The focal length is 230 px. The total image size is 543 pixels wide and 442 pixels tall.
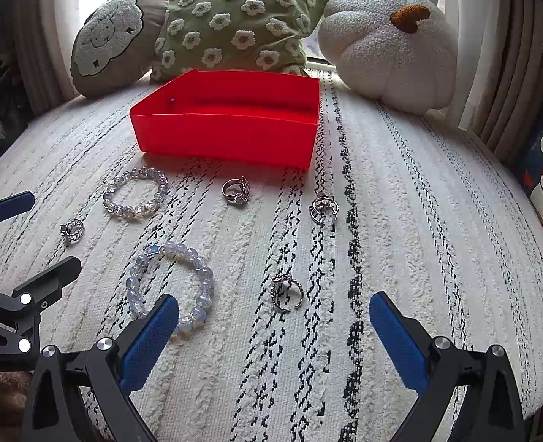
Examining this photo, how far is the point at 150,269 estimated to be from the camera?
6.02 inches

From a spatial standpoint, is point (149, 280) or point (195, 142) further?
point (195, 142)

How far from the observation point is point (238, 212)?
193 millimetres

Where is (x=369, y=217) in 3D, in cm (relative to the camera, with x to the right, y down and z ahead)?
(8.7, -0.3, 19.6)

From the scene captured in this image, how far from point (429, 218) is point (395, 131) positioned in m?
0.190

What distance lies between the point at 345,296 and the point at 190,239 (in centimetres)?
12.2

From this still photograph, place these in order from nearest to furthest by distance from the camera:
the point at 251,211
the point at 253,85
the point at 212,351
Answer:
the point at 212,351, the point at 251,211, the point at 253,85

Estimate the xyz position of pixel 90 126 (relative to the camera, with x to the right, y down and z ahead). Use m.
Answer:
(-0.346, -0.182, 0.321)

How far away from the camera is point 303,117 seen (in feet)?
1.028

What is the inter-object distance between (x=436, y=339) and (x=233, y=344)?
10.9 cm

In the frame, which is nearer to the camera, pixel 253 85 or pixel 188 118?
pixel 188 118

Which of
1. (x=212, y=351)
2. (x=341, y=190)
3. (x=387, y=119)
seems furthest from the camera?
(x=387, y=119)

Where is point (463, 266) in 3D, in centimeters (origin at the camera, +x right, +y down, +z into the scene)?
(18.3, 4.2, 16.4)

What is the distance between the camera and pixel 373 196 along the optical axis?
0.704 ft

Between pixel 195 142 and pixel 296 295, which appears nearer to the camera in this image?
pixel 296 295

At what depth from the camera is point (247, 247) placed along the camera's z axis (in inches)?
6.73

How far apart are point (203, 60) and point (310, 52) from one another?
1.079ft

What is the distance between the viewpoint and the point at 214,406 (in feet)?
0.322

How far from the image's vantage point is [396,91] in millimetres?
354

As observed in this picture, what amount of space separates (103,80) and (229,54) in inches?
14.02

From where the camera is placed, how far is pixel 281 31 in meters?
0.352

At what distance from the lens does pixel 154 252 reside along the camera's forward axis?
15.7 cm

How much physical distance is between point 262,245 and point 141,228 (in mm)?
105
